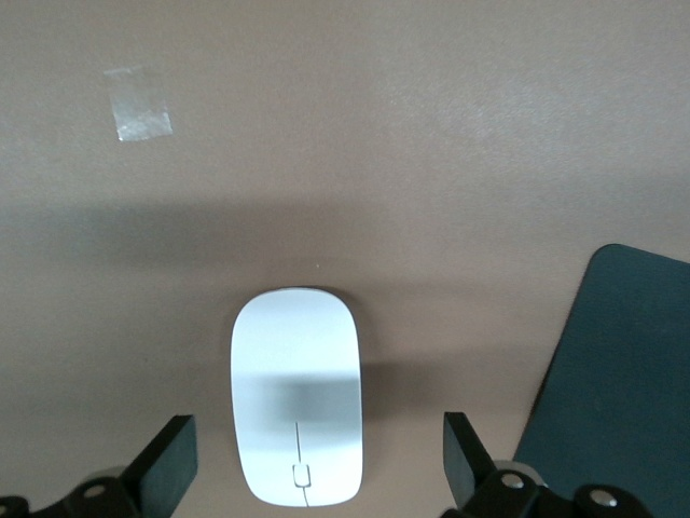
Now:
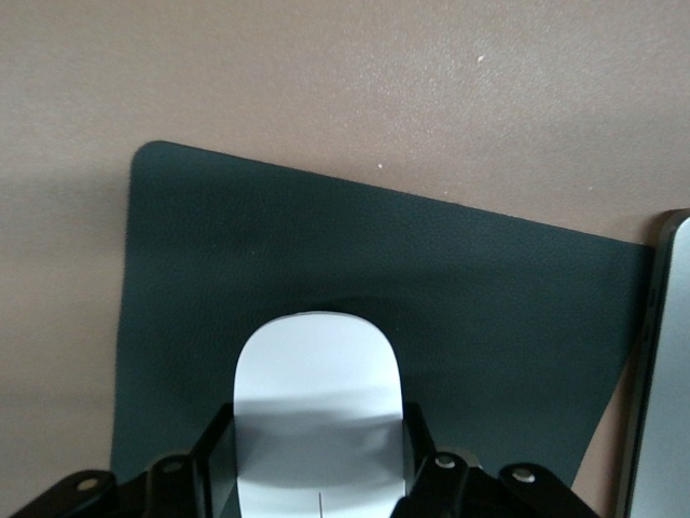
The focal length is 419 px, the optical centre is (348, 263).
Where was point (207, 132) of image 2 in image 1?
[651, 241]
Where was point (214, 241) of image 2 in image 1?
[633, 322]
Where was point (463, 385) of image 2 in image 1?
out of view
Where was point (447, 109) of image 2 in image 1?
out of view
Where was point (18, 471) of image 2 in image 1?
[420, 500]
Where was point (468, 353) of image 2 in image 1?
out of view
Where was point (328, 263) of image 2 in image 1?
out of view
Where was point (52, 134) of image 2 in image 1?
[536, 236]
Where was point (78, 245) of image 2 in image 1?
[528, 320]
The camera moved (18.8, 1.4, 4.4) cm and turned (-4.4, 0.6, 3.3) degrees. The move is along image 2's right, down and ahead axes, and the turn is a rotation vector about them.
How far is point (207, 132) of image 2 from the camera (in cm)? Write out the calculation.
Match in image 1: (651, 241)
Lens distortion: small
Without the rotation = (651, 241) rotated by (4.4, -0.6, -3.3) degrees = (644, 191)
Parallax in x = 644 - 207 = 437 px
Pixels from centre = 644 - 348 = 296 px
Depth = (focal length · move right - pixels from centre · move ahead) / parallax = (419 · 18.8 - 296 · 4.4) / 437 = (7877.2 - 1302.4) / 437 = 6574.8 / 437 = 15.0 cm
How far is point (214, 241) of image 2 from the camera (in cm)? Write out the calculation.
Match in image 1: (633, 322)
Lens distortion: small
Without the rotation = (633, 322) rotated by (4.4, -0.6, -3.3) degrees = (627, 273)
Parallax in x = 627 - 214 = 413 px
Pixels from centre = 627 - 348 = 279 px
Depth = (focal length · move right - pixels from centre · move ahead) / parallax = (419 · 18.8 - 279 · 4.4) / 413 = (7877.2 - 1227.6) / 413 = 6649.6 / 413 = 16.1 cm
